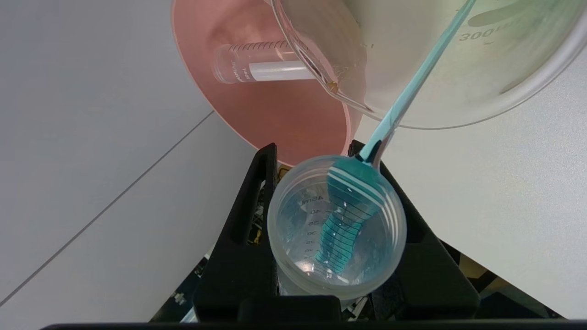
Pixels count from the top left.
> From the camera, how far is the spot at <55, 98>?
23.2 cm.
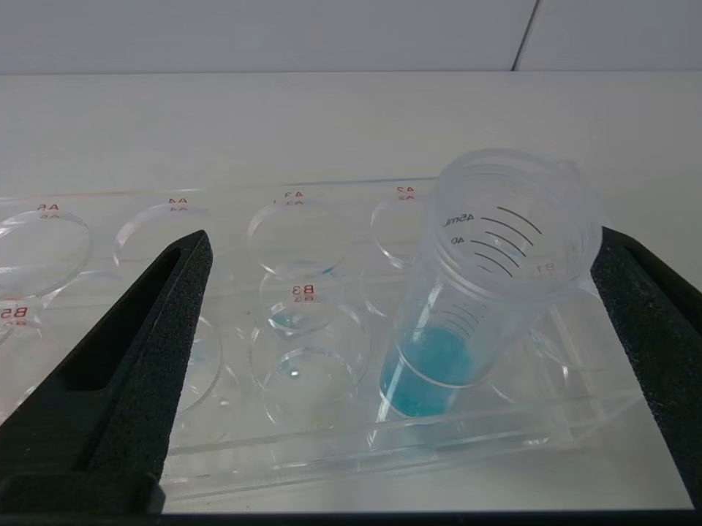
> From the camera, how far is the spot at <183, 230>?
24.2 cm.
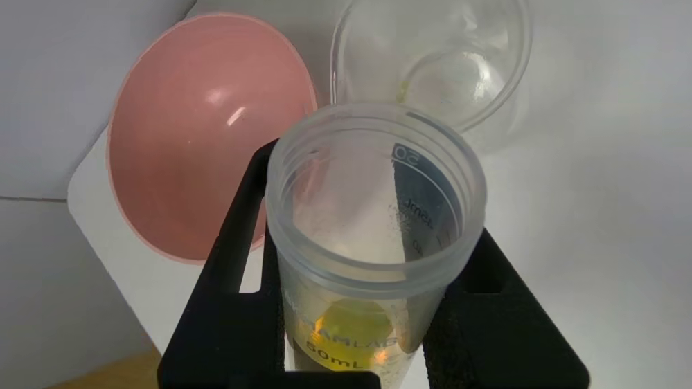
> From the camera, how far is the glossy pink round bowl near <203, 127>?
32.7 cm.
